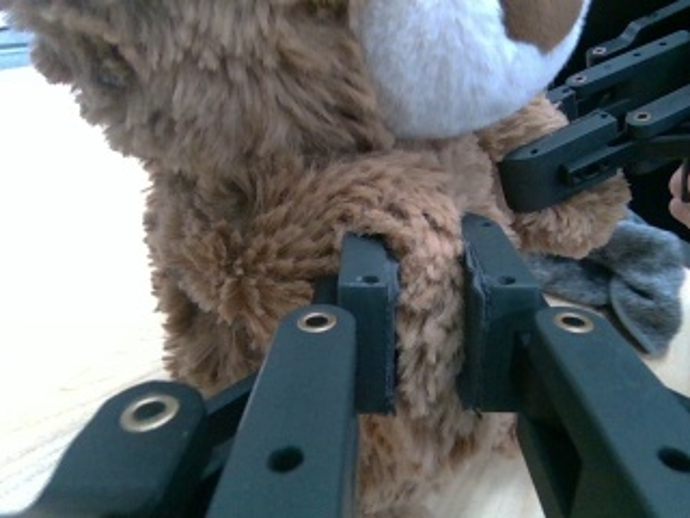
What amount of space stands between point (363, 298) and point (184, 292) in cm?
6.1

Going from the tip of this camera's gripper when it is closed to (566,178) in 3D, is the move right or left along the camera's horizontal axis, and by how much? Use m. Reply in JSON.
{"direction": "right", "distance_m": 0.055}

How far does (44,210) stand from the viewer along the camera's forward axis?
297 mm

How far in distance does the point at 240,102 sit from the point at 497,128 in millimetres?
97

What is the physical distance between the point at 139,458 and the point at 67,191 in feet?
1.003

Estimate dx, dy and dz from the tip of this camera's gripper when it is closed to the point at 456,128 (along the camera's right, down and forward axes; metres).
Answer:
(0.010, -0.037, 0.014)

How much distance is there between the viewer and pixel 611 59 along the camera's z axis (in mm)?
173

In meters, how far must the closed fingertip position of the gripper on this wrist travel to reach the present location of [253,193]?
0.049

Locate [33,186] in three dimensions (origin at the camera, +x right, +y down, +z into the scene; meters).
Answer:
(-0.192, -0.045, 0.308)

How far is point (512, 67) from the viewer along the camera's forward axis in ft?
0.370

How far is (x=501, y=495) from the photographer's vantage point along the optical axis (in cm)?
23.2

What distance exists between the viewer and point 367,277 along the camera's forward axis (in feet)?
0.276

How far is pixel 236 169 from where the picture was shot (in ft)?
0.377

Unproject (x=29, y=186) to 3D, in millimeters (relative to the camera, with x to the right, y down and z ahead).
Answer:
(-195, -45, 307)

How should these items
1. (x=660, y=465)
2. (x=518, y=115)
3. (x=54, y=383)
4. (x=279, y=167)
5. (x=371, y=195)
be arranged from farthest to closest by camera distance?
(x=54, y=383) > (x=518, y=115) > (x=279, y=167) > (x=371, y=195) > (x=660, y=465)

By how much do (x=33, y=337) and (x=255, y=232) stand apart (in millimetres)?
191

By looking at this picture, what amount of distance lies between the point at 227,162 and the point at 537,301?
75 millimetres

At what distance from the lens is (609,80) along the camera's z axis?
0.169 meters

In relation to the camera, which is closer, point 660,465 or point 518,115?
point 660,465

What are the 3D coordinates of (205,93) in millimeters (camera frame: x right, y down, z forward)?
(-31, -38, 110)

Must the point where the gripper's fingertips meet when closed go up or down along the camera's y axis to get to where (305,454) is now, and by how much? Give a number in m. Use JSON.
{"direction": "down", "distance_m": 0.019}

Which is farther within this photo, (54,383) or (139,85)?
(54,383)

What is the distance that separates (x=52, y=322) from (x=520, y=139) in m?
0.238

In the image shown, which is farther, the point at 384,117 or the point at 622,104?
the point at 622,104

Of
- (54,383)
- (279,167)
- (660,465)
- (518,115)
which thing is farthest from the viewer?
(54,383)

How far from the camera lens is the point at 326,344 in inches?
2.76

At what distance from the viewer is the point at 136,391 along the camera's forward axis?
2.56 inches
